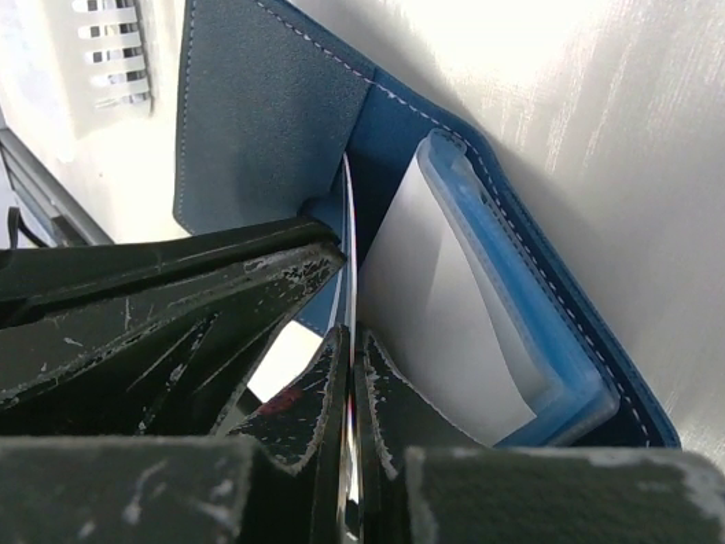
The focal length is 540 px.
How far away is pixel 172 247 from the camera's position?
0.132 metres

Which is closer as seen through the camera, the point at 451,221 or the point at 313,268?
the point at 451,221

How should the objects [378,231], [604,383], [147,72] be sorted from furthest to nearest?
[147,72], [378,231], [604,383]

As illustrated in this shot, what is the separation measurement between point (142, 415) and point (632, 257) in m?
0.121

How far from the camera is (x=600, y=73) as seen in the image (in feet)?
0.309

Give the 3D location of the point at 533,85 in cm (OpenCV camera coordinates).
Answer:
(3.4, -3.7, 10.5)

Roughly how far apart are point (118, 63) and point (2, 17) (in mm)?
277

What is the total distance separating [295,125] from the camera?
0.141 meters

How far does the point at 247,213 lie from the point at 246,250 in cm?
4.7

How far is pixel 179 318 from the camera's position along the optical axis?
0.125 metres

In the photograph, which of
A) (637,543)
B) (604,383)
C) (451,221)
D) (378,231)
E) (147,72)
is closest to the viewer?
(637,543)

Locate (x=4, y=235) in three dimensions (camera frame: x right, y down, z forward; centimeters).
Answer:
(-44.5, -4.5, 66.6)

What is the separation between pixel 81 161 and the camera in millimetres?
375

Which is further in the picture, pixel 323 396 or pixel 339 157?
pixel 339 157

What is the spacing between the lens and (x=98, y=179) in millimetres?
362

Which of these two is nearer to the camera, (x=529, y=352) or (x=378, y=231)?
(x=529, y=352)

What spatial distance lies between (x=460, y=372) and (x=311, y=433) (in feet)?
0.156

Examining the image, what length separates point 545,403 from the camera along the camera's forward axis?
0.306 ft

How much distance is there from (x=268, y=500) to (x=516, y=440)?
0.246 feet

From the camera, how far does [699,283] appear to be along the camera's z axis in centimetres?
9.4

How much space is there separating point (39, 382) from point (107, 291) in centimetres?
2.4

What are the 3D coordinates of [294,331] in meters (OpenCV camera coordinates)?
(-0.028, 0.024, 0.221)

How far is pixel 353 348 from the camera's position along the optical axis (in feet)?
0.413
